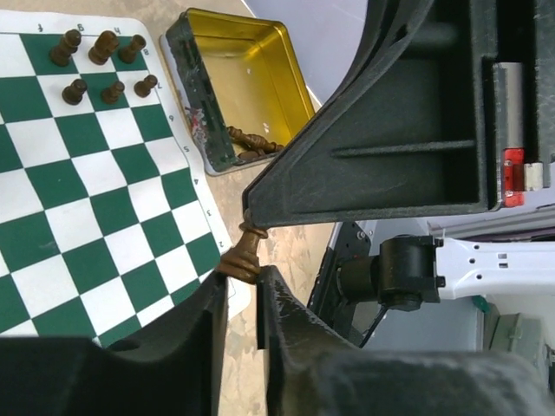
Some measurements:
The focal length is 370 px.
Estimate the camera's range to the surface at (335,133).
5.1 in
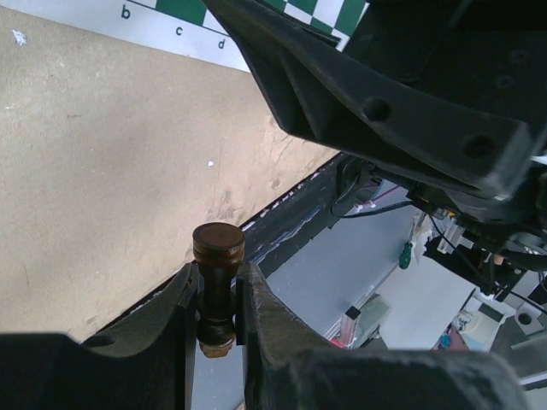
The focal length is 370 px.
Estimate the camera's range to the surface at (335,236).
23.2 in
